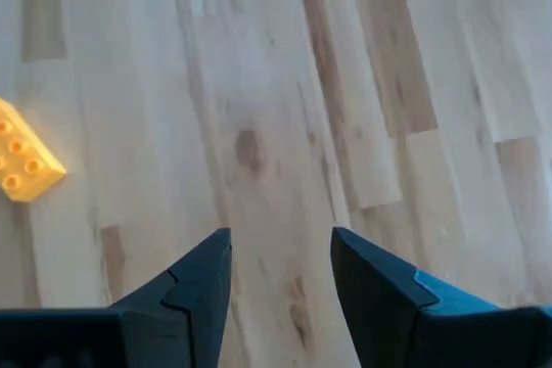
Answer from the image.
Give the depth of the yellow-orange block at pixel column 3, row 142 relative to the camera. Answer in millimeters. Roughly is fine.
207

Must the end effector translate rightward to align with the yellow-orange block at pixel column 3, row 142? Write 1 for yes and 0 for no.
0

For the yellow-orange block at pixel column 3, row 142, give the up-or-down offset from the gripper's boresight in the wrist image. Answer in millimeters. Roughly is fine. Count up as positive.
8

